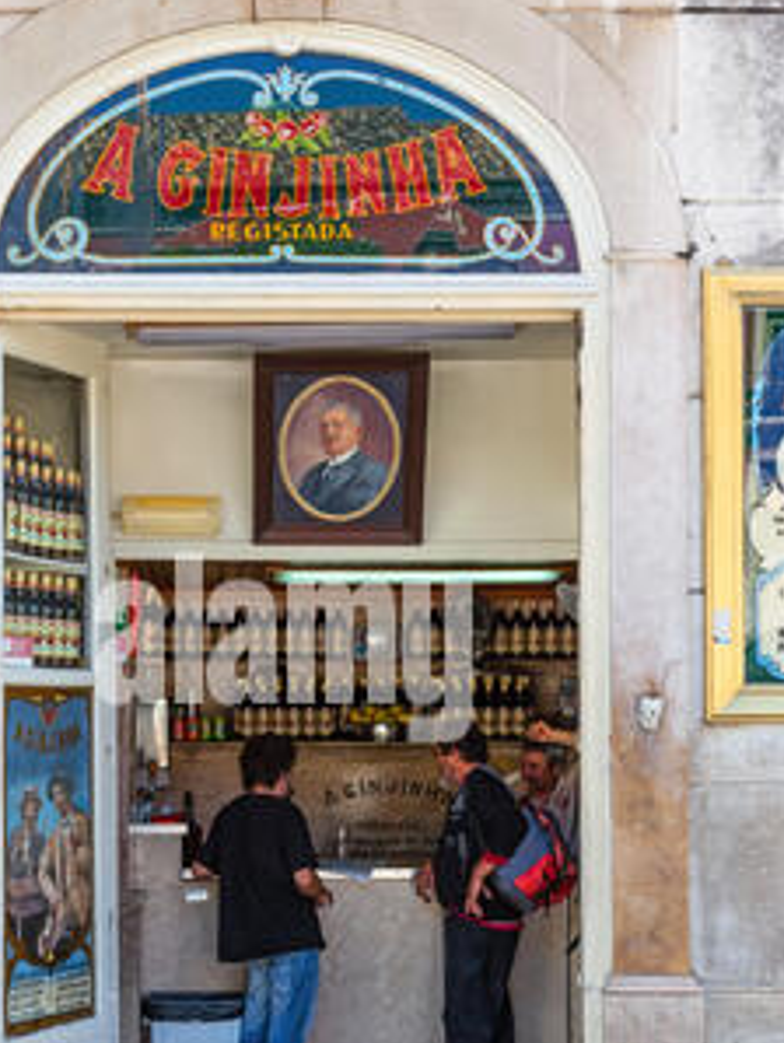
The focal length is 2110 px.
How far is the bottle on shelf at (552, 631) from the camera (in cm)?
1122.7
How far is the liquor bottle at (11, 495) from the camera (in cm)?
756.2
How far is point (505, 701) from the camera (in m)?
11.117
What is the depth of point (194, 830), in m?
9.887
